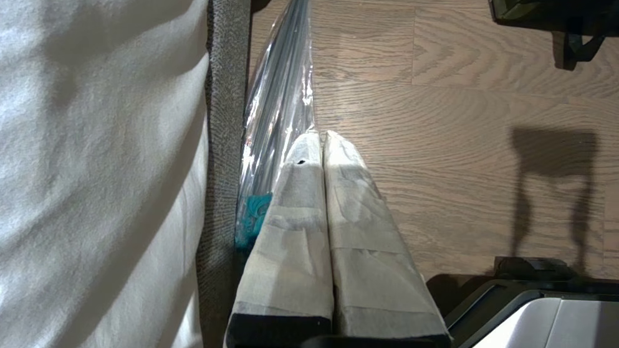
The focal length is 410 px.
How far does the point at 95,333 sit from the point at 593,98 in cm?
77.1

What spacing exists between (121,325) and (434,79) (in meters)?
0.602

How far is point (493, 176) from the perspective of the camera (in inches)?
26.24

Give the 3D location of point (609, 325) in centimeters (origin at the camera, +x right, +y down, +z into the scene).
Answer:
(28.6, 14.6, 40.9)

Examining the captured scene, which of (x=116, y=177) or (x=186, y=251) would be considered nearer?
(x=116, y=177)

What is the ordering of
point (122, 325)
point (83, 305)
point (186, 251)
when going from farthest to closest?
1. point (186, 251)
2. point (122, 325)
3. point (83, 305)

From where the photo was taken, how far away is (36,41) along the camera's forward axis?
13.4cm

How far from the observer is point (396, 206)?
2.166 feet

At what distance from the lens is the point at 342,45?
666mm

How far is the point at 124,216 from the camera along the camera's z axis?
189 mm

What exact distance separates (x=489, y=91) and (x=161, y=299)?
2.011 ft

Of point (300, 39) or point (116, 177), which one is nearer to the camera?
point (116, 177)

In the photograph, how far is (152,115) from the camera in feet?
0.680

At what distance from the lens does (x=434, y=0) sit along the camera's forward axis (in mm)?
675

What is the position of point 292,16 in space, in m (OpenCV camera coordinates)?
(-0.028, -0.255, 0.647)

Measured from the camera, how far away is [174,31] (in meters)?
0.228

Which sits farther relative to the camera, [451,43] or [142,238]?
[451,43]

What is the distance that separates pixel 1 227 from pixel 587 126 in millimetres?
780

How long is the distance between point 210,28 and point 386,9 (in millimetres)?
430

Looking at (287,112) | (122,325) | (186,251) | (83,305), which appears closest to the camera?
(83,305)

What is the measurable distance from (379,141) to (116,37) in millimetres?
529

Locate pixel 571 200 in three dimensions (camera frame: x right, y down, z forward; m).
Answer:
(0.415, 0.042, 0.670)

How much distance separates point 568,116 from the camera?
67.5cm
